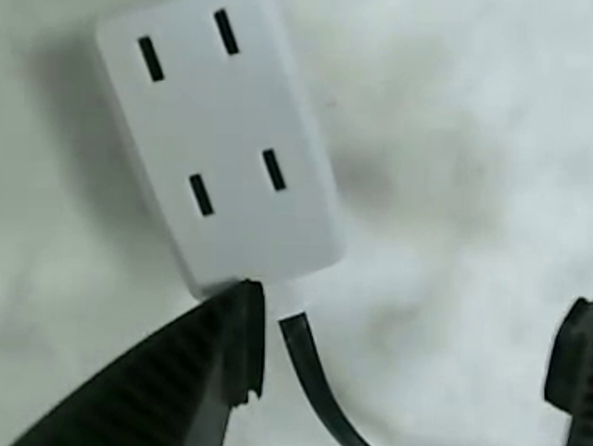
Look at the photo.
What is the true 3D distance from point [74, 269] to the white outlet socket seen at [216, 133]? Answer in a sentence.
Measured in 3D, the distance from point [74, 269] to the white outlet socket seen at [216, 133] is 1.7 inches.

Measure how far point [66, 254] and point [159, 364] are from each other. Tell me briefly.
The distance from point [66, 254] to point [159, 364] is 1.7 inches.

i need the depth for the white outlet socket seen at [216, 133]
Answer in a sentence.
Measured from the camera, the white outlet socket seen at [216, 133] is 4.5 inches away.

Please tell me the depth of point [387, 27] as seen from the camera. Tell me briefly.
The z-distance from the camera to point [387, 27] is 5.3 inches.

